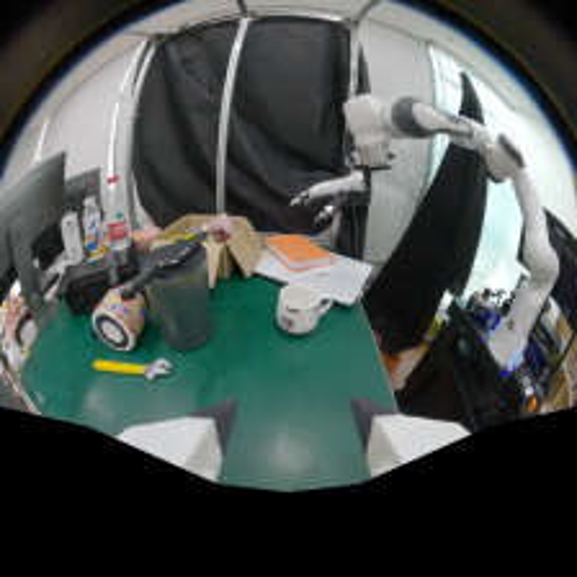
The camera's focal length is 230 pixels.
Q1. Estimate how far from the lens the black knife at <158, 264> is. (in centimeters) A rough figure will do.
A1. That's 31 cm.

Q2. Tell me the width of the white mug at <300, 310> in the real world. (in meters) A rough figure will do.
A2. I'd estimate 0.10 m.

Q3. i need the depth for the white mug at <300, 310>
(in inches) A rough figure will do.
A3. About 17 in.

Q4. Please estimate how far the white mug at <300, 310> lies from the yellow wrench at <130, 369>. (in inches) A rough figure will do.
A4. 14 in or so.

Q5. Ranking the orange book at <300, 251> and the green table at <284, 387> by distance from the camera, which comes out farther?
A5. The orange book is the farther one.

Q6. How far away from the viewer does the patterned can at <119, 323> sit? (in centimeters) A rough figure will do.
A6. Close to 34 cm.

